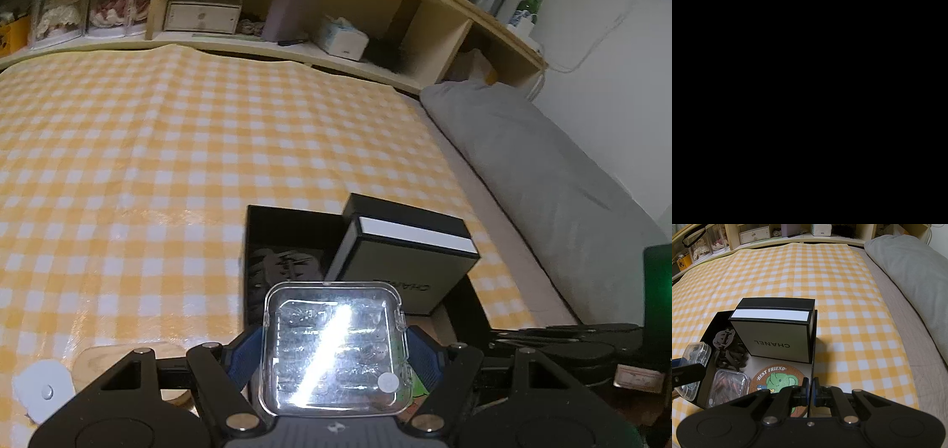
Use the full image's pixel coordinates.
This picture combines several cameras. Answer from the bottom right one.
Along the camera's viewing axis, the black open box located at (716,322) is 21.7 cm out.
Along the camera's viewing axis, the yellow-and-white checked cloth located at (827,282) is 35.4 cm out.
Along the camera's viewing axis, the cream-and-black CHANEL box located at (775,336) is 17.7 cm out.
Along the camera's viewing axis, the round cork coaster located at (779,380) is 19.7 cm out.
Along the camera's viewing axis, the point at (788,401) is 7.4 cm out.
